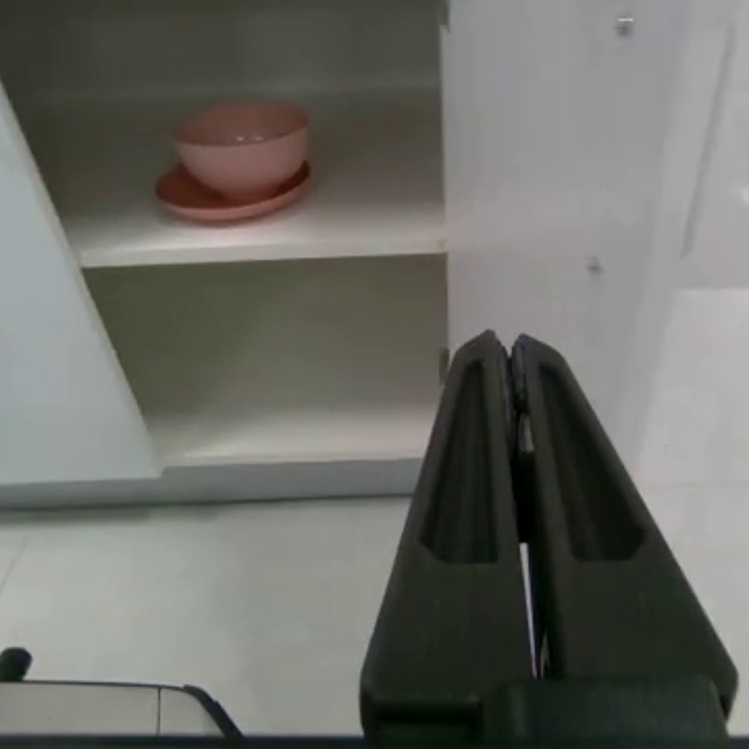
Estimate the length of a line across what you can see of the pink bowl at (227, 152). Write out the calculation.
Actual size ≈ 12.5 cm
Opposite edges: (182, 155), (307, 148)
Size in the image = √((307 − 182)² + (155 − 148)²) = 125 px
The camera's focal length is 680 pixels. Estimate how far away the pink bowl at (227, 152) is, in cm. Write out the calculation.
Depth = focal length × actual size / size in the image = 680 × 12.5 / 125 = 68.0 cm
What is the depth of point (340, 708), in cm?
73.4
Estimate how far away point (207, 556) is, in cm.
87.7
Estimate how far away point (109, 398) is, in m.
0.76
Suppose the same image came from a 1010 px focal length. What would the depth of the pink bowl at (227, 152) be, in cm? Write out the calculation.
Depth = focal length × actual size / size in the image = 1010 × 12.5 / 125 = 101.0 cm
